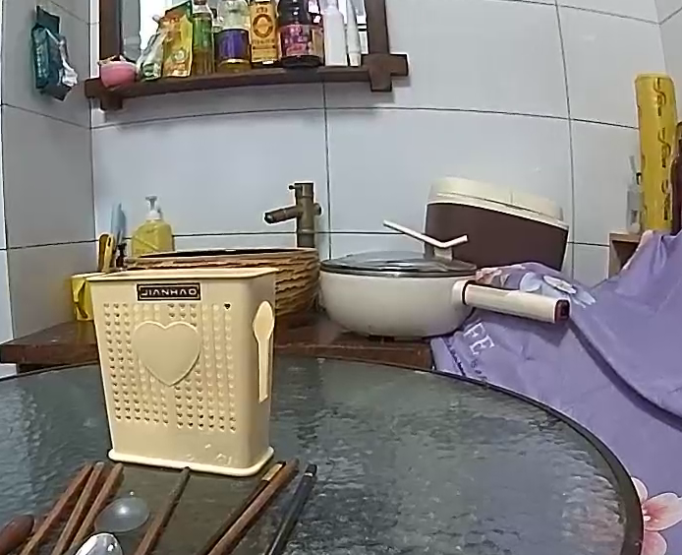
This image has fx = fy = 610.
Q: Tell me the distance from the viewpoint to the spot at pixel (436, 473).
A: about 46.7 cm
Q: How far into the scene is the spot at pixel (378, 417), counting from the camera?
A: about 61.0 cm
Q: If I'm looking through this camera, how far away is the spot at pixel (585, 194)?
A: about 140.0 cm
Q: Let me know the depth of the spot at pixel (636, 102).
A: about 124.8 cm
Q: What distance separates the spot at pixel (447, 395) from the camera?
A: about 70.1 cm
Q: What is the distance between the camera and the spot at pixel (93, 519)?
A: about 34.8 cm
Q: The spot at pixel (368, 234): more than 300 cm from the lens or not?
A: nope
